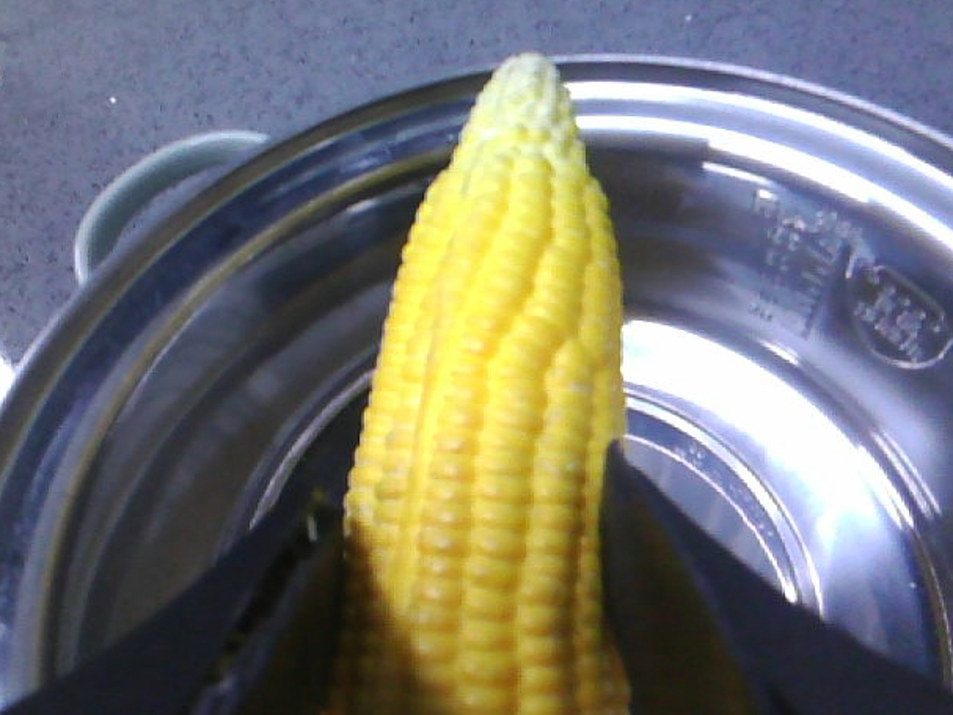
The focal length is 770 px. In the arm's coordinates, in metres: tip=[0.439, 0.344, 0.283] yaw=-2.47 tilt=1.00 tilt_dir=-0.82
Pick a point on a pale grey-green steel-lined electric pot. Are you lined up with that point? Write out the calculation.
Pale grey-green steel-lined electric pot: at (788, 214)
Where the gripper would land if it went straight down: (473, 535)
Error right in the image: about 0.075 m
Error up in the image: about 0.088 m
Image right, in the arm's axes = (cos(yaw), sin(yaw)) = (cos(-2.47), sin(-2.47)) = (-0.783, -0.622)
Image up, in the arm's axes = (-sin(yaw), cos(yaw)) = (0.622, -0.783)
Move = error right * image right + error up * image up = 0.075 * (-0.783, -0.622) + 0.088 * (0.622, -0.783) = (-0.004, -0.116) m
Target = tip + move = (0.439, 0.344) + (-0.004, -0.116) = (0.435, 0.228) m
Distance to move = sqrt((-0.004)^2 + (-0.116)^2) = 0.116 m
Lined up (within 0.02 m)? 0.116 >= 0.02, so no
